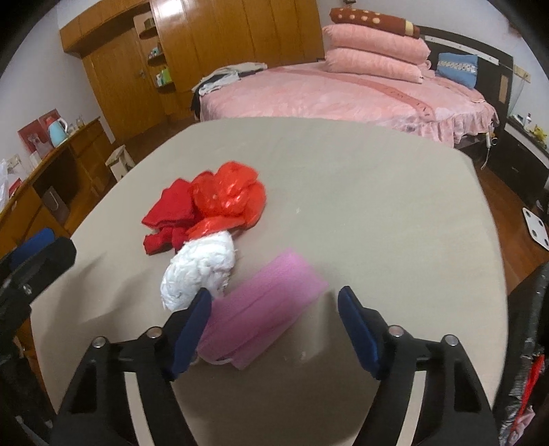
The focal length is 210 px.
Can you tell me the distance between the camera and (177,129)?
2.155m

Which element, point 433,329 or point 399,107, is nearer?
point 433,329

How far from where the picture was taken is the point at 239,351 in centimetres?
10.6

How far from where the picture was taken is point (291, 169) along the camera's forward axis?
0.745ft

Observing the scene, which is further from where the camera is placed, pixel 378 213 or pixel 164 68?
pixel 164 68

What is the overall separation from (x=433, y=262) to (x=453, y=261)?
0.022m

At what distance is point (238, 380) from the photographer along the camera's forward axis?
102 mm

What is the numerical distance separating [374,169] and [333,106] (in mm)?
419

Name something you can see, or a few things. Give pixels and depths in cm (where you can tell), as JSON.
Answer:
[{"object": "crumpled white wad", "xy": [199, 271], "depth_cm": 11.3}, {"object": "table", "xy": [378, 213], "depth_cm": 16.6}, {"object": "pink face mask", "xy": [261, 315], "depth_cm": 11.2}, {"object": "black-lined trash bin", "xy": [527, 343]}]

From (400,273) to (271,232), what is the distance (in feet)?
0.344

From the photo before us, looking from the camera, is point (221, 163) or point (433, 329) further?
point (221, 163)

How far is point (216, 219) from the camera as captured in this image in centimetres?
13.5

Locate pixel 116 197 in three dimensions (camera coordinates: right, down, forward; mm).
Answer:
(-268, -63, 281)

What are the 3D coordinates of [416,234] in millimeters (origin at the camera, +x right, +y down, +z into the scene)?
(116, 0, 146)

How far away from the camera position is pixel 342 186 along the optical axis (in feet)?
0.642

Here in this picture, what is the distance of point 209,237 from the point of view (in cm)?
12.7

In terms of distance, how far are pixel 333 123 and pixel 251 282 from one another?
0.957 ft

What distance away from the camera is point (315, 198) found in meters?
0.191
